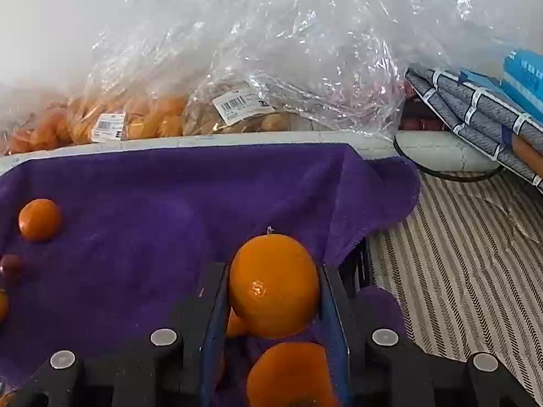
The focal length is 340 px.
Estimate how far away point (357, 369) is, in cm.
6.9
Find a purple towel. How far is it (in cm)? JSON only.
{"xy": [144, 216], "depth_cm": 25.3}
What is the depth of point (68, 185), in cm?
28.1
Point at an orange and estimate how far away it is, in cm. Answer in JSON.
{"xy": [272, 280], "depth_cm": 10.3}
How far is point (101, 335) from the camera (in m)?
0.172
